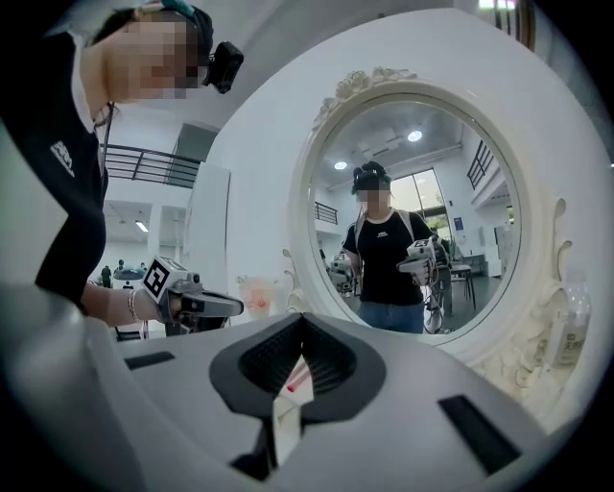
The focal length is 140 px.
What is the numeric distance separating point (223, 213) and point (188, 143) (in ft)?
12.94

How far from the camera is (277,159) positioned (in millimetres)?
550

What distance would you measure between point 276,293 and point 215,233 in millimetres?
761

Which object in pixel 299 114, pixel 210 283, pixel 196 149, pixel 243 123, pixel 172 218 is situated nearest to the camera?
pixel 299 114

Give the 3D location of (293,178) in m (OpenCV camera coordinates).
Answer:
(-0.042, -0.194, 0.410)

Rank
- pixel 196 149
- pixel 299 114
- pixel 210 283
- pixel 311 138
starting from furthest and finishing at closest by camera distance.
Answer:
pixel 196 149 > pixel 210 283 > pixel 299 114 > pixel 311 138

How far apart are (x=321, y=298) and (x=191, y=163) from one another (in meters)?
4.50

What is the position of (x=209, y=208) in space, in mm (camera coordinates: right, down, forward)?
(-713, -260, 935)

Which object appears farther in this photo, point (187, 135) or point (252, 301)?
point (187, 135)

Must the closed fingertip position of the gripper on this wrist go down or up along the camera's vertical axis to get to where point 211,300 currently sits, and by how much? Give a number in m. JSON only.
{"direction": "down", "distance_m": 0.040}

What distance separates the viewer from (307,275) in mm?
352

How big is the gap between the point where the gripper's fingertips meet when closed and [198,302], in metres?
0.19

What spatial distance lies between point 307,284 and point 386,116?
46.7 centimetres

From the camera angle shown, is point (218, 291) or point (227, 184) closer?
point (218, 291)

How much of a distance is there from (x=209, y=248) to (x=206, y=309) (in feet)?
2.88

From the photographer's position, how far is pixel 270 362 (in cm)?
6.6

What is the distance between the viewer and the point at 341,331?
7.5 centimetres

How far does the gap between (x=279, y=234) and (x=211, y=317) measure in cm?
33.4

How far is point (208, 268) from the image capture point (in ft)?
2.88

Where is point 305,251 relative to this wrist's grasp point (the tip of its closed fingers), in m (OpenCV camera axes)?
(0.003, -0.033, 0.267)

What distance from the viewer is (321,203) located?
0.39 metres

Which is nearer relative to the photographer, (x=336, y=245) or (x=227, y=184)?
(x=336, y=245)

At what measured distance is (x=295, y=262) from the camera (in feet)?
1.26

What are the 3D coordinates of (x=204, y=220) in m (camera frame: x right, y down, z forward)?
(-0.724, -0.163, 0.902)

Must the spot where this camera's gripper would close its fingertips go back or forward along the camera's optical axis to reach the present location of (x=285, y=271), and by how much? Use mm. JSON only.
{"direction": "forward", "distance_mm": 306}

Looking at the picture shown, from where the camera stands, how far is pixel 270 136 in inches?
24.54

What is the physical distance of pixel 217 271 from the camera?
917 millimetres
